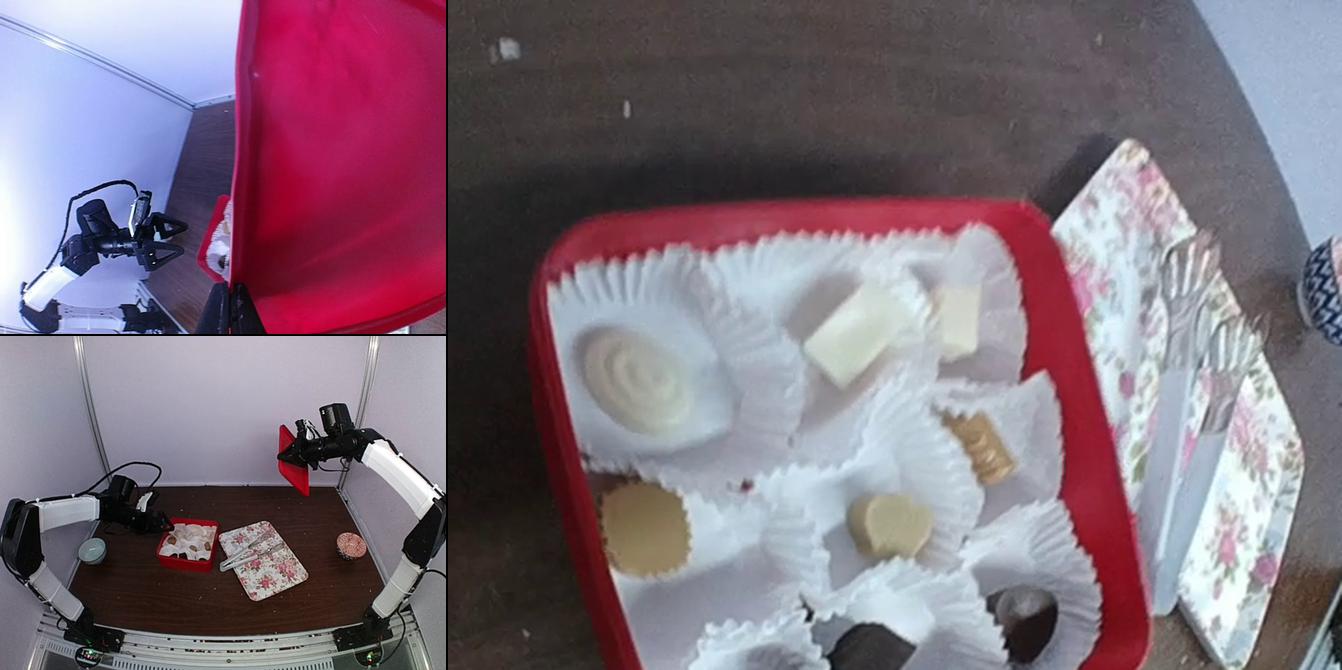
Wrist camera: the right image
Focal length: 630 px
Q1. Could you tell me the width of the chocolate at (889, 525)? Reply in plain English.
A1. The span of the chocolate at (889, 525) from edge to edge is 0.031 meters.

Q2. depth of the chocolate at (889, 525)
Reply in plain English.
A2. Measured from the camera, the chocolate at (889, 525) is 0.215 meters away.

